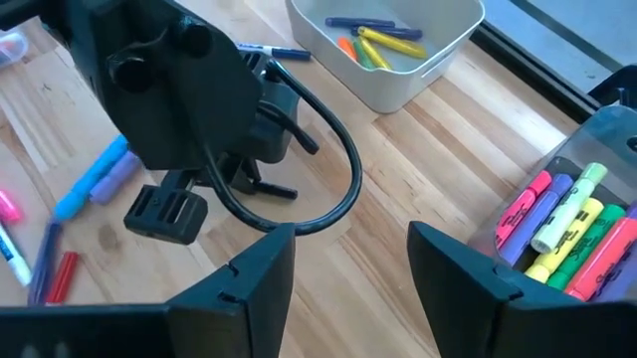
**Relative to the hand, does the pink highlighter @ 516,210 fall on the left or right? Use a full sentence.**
In this image, the pink highlighter @ 516,210 sits on the gripper's right.

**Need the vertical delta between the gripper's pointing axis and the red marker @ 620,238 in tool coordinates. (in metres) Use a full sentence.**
To bring the jaws onto the red marker @ 620,238 vertically in the wrist view, the gripper should travel 0.094 meters down.

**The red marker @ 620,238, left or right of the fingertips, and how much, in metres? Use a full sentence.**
The left/right gap between the gripper fingers and the red marker @ 620,238 measures 0.254 meters to the right.

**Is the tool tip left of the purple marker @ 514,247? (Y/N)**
Y

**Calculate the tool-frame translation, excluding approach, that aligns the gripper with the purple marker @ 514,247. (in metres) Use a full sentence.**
The in-plane displacement from the gripper axis to the purple marker @ 514,247 amounts to 0.164 meters to the right and 0.107 meters down.

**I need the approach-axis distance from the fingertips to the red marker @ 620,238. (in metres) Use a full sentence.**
Along the tool axis, the red marker @ 620,238 sits beyond the tool tip by 0.154 meters.

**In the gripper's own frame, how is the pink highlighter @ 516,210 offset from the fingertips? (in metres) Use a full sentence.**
In the gripper's own frame, the offset from the fingertips to the pink highlighter @ 516,210 is 0.172 meters to the right, 0.080 meters down and 0.182 meters forward.

